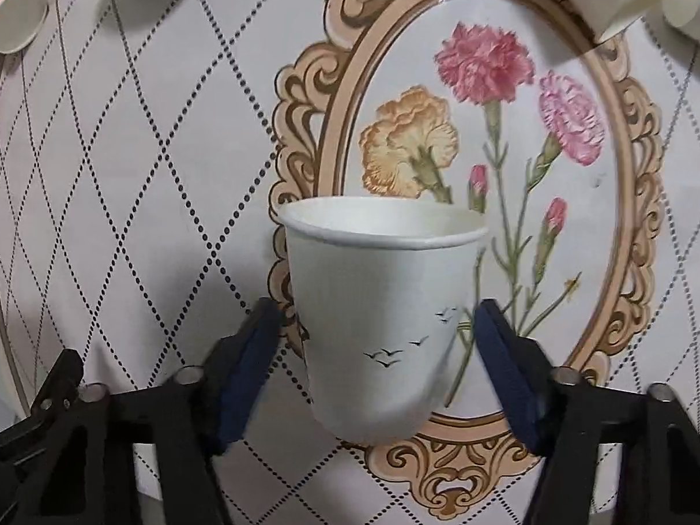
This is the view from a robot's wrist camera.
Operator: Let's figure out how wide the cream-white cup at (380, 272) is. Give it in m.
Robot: 0.05 m.
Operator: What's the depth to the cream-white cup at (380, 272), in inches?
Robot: 3 in.
